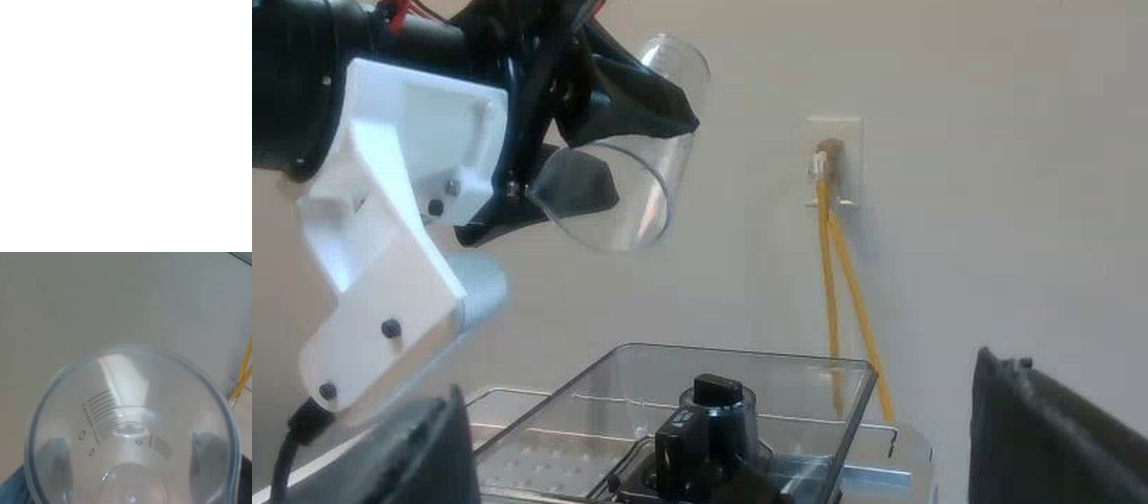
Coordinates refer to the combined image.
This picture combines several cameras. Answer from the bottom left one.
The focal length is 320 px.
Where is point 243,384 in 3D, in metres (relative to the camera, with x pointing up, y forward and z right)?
(-0.015, 0.784, 0.285)

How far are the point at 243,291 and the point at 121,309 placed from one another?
0.306 meters

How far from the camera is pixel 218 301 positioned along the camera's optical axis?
820 millimetres

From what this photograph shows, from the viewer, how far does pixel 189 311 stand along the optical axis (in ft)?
2.738

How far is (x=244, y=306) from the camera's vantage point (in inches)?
31.76

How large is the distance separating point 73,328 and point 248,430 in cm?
50.4

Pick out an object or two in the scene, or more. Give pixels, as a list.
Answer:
- clear measuring glass [132, 425]

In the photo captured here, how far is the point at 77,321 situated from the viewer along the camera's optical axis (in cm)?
80.7

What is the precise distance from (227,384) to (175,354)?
15.0cm

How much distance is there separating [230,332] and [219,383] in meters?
0.131

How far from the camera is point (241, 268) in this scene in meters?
0.809

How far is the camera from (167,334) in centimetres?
84.4

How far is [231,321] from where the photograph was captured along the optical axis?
812 mm

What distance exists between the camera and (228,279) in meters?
0.815

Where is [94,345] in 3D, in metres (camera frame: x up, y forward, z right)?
(0.082, 0.806, -0.080)
